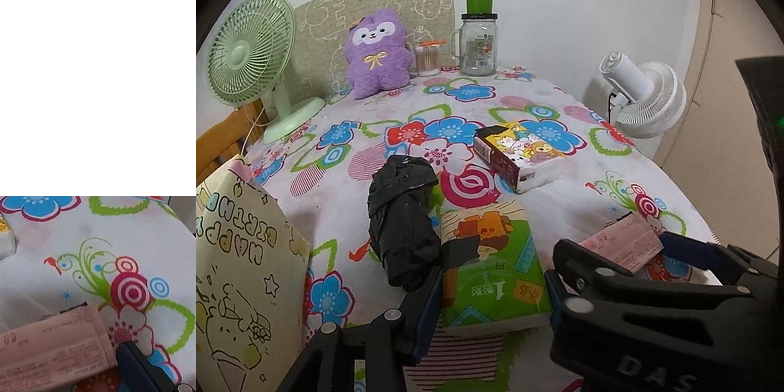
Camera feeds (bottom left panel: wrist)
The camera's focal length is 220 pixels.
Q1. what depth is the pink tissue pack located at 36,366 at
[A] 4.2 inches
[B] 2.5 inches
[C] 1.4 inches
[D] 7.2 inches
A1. A

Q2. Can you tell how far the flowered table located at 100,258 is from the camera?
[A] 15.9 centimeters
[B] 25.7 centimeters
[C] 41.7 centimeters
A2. A

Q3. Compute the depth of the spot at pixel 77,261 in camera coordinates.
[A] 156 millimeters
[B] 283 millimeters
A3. A

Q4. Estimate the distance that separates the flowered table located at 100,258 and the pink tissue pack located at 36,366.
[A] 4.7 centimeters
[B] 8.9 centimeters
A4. B

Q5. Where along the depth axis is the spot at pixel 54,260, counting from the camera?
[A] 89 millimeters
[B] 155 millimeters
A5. B

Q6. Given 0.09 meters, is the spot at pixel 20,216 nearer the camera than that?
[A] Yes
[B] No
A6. B

